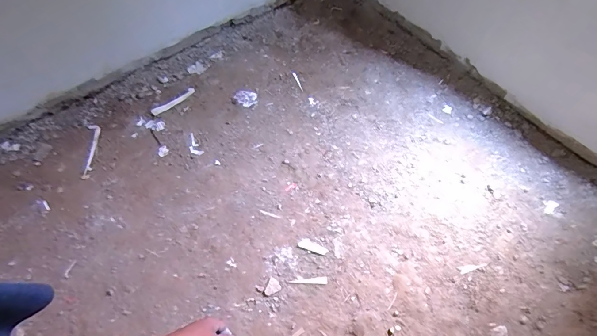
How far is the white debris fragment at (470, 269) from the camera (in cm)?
136.4
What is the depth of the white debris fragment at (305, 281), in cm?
132.2
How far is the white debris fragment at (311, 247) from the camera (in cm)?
138.0
